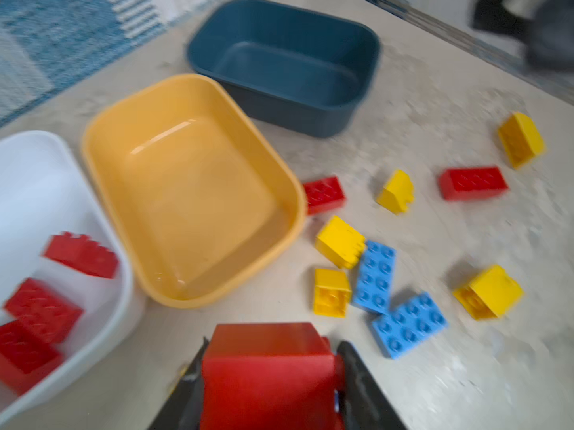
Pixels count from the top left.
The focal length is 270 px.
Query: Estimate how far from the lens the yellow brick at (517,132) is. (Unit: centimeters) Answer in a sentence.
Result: The camera is separated from the yellow brick at (517,132) by 33.5 centimeters.
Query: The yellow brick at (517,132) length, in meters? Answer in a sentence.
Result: The span of the yellow brick at (517,132) along its longest direction is 0.060 meters.
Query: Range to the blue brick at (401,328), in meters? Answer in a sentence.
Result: The range from the camera to the blue brick at (401,328) is 0.244 meters.
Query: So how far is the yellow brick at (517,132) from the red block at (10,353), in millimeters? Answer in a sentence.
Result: The segment joining the yellow brick at (517,132) and the red block at (10,353) has a length of 582 millimeters.
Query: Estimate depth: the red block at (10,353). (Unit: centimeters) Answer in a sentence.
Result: The distance between the lens and the red block at (10,353) is 22.9 centimeters.
